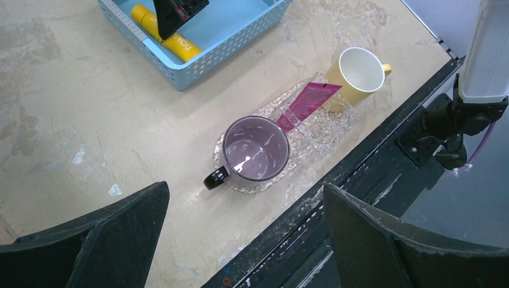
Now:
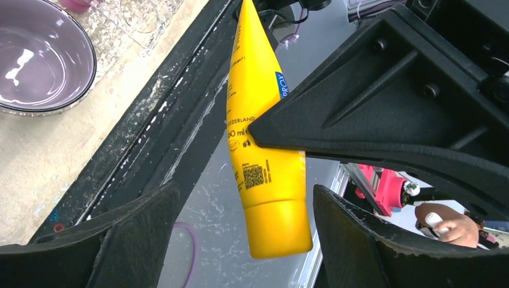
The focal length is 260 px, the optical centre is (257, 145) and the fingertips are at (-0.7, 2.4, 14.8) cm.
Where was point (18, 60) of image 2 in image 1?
[245, 157]
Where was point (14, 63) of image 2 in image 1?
[242, 159]
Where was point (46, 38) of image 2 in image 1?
[262, 145]
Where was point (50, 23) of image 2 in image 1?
[268, 135]
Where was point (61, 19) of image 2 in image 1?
[274, 133]
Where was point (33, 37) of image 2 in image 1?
[256, 145]
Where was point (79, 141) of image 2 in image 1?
[259, 216]
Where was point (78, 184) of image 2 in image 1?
[248, 250]
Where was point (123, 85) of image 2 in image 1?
[297, 183]
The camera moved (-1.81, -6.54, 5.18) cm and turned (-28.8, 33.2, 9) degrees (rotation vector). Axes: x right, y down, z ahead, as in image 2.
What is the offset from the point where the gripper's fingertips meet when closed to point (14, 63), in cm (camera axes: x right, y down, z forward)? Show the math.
Match in image 1: (242, 159)
Lens distortion: small
With the camera's turn undone = (242, 159) rotated by (28.8, -33.2, -9) degrees = (38, 20)
Shift in y = 20 - 63 = -43 px
Pixels from centre = 20 - 145 = -125 px
Depth = (focal length * move down - pixels from centre * move ahead) / shift = (260 * (-6.54) - (-125) * 5.18) / (-43) = (-1700.4 - (-647.5)) / (-43) = -1052.9 / (-43) = 24.5 cm
Right of the camera: about -23.2 cm
Down from the camera: about -7.7 cm
Offset = (right, down, depth) - fingertips = (-23.2, -7.7, 24.5) - (-0.7, 2.4, 14.8) = (-22.5, -10.1, 9.7) cm
Would closing now pinch that exact spot? no
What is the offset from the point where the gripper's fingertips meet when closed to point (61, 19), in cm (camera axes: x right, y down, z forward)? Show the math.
Match in image 1: (274, 133)
Lens distortion: small
With the camera's turn undone = (274, 133) rotated by (28.8, -33.2, -9) degrees = (77, -22)
Shift in y = -22 - 19 = -41 px
Pixels from centre = -22 - 145 = -167 px
Depth = (focal length * move down - pixels from centre * move ahead) / shift = (260 * (-6.54) - (-167) * 5.18) / (-41) = (-1700.4 - (-865.06)) / (-41) = -835.34 / (-41) = 20.4 cm
Right of the camera: about -15.6 cm
Down from the camera: about -10.0 cm
Offset = (right, down, depth) - fingertips = (-15.6, -10.0, 20.4) - (-0.7, 2.4, 14.8) = (-14.9, -12.4, 5.6) cm
Would closing now pinch that exact spot? no
